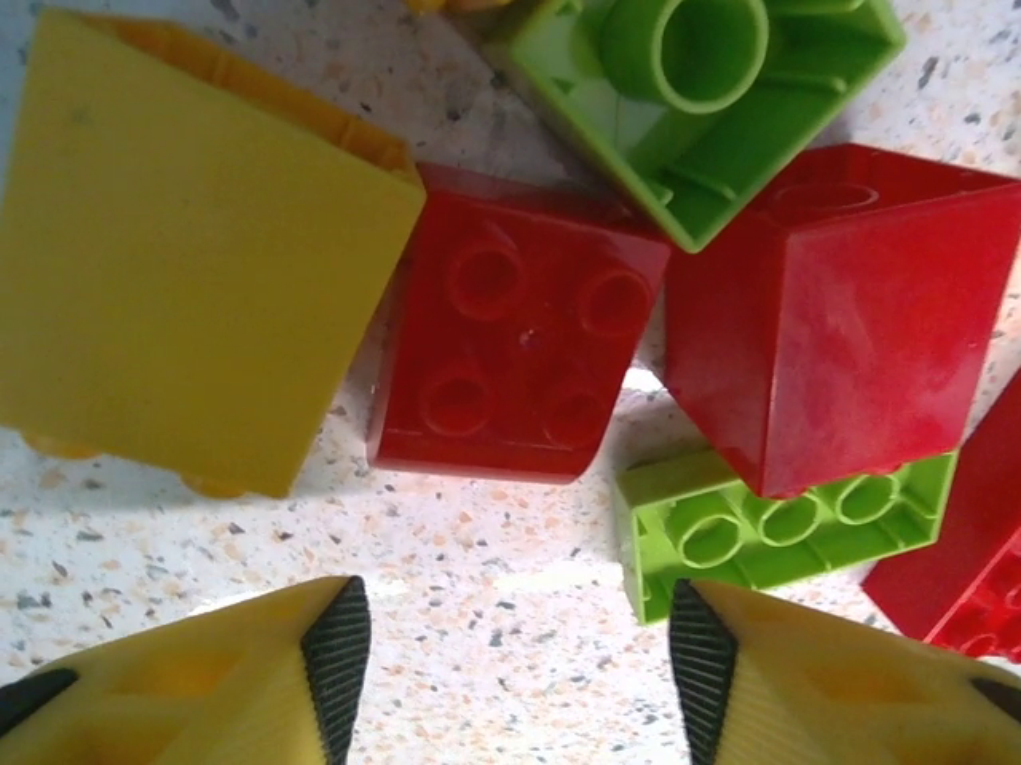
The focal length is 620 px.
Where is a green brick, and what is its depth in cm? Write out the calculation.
Position in the image: (782, 528)
Edge pixels: (621, 550), (956, 456)
Span in the image = √((956 - 621)² + (550 - 456)²) = 348 px
Physical span ≈ 6.7 cm
Depth = focal length · physical span / span in the image = 620 · 6.7 / 348 = 11.9 cm
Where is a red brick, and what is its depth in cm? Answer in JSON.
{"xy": [511, 353], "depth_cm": 8.0}
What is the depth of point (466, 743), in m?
0.15
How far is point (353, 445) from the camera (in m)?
0.10
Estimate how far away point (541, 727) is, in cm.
15.4
